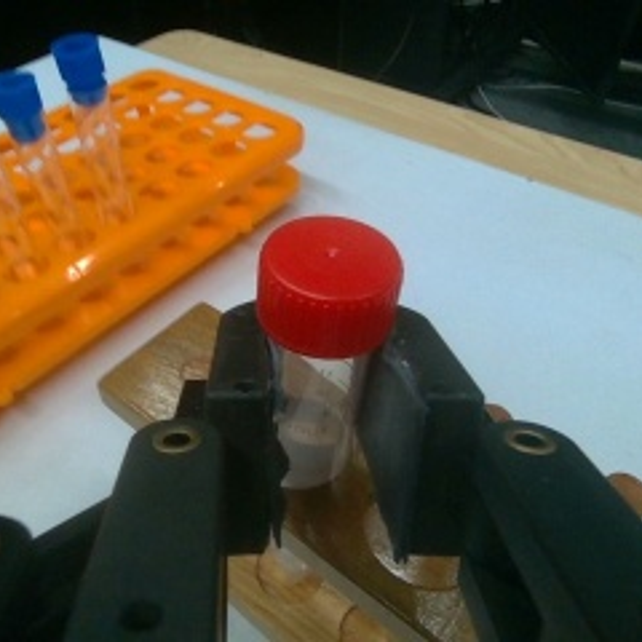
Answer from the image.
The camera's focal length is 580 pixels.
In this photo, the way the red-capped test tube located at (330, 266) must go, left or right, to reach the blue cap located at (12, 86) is left.
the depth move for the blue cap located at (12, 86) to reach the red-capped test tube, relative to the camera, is closer
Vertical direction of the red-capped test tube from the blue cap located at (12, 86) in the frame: down
